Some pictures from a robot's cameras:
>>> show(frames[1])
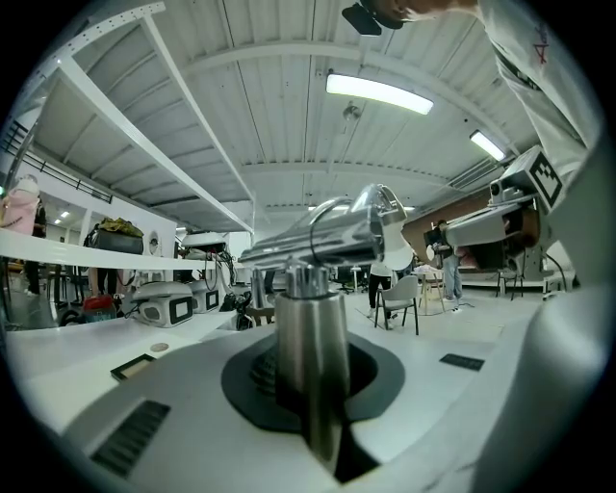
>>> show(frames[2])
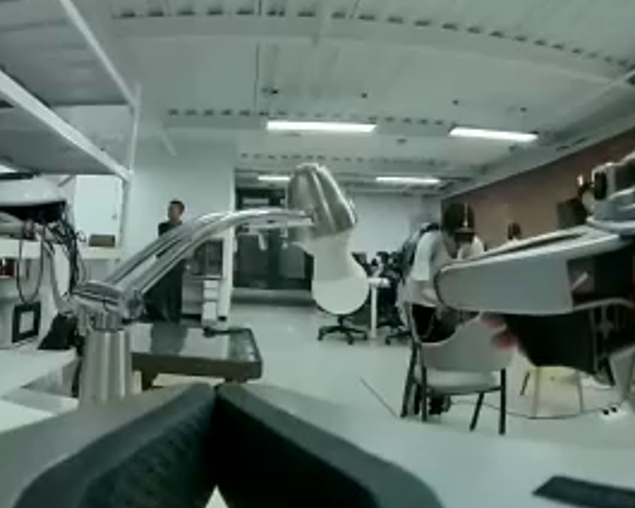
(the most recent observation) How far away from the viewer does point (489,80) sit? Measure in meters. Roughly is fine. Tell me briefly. Point (489,80) appears at a camera distance of 3.5 m.
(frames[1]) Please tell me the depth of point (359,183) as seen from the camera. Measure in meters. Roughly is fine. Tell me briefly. The camera is separated from point (359,183) by 3.2 m.
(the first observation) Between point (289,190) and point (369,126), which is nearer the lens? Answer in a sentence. Looking at point (369,126) and point (289,190), what sits nearer the lens is point (369,126).
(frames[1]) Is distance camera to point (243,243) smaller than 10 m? Yes.
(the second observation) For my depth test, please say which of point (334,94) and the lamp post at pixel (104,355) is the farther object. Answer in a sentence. Measured from the camera, the farther of point (334,94) and the lamp post at pixel (104,355) is point (334,94).
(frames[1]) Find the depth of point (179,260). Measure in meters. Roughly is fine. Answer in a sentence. Judging by eye, point (179,260) is 0.6 m from the camera.
